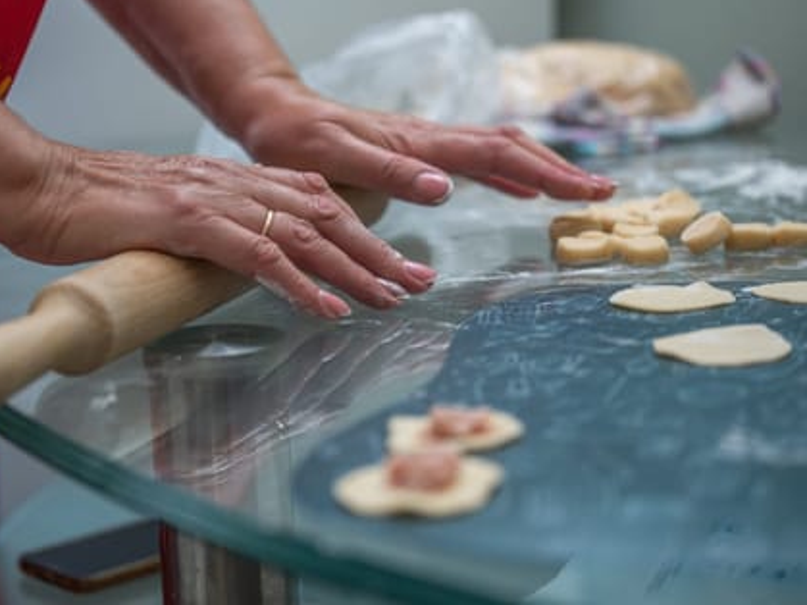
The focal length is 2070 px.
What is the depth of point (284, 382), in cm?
83.3
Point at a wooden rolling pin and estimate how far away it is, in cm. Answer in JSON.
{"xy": [89, 320], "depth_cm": 79.9}
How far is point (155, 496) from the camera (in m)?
0.715
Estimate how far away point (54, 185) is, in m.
0.870
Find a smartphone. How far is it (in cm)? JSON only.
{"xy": [97, 557], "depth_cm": 121.7}
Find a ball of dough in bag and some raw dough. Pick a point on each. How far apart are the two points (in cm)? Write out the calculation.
Ball of dough in bag: pixel (598, 76), depth ≈ 169.2 cm
Raw dough: pixel (418, 501), depth ≈ 70.2 cm
Offset across the image ≈ 31.2 cm
Depth offset = 169.2 − 70.2 = 99.0 cm
Total distance = √(offset across the image² + depth offset²) = √(31.2² + 99.0²) = 103.8 cm
